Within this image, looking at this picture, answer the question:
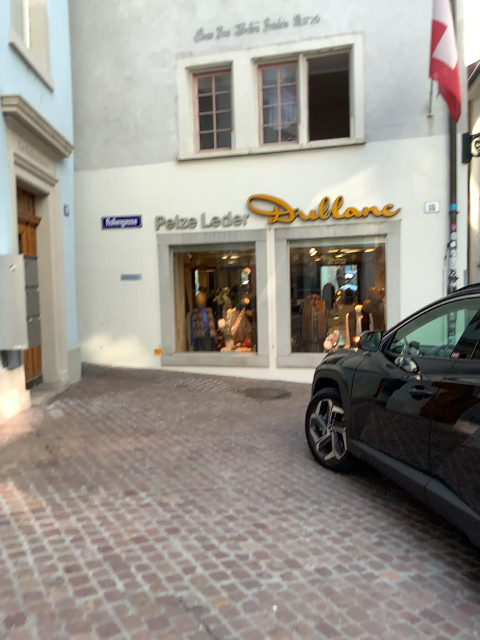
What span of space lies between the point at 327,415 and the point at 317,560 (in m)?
1.84

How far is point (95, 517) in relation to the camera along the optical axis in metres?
3.19

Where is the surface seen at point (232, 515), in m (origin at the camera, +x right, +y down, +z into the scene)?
(-0.05, 1.26, 3.39)

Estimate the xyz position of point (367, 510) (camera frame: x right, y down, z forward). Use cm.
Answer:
(88, 134, 369)

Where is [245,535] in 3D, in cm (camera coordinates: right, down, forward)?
(2, 128, 312)

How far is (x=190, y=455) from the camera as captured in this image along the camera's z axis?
456 cm

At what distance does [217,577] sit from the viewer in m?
2.62

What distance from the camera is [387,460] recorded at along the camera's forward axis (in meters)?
3.48

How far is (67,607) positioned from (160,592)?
1.35 feet

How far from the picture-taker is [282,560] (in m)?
2.86

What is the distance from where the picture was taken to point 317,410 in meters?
4.78

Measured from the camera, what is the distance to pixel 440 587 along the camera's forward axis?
2729 millimetres

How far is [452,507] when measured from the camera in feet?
10.4

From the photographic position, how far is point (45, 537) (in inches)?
114
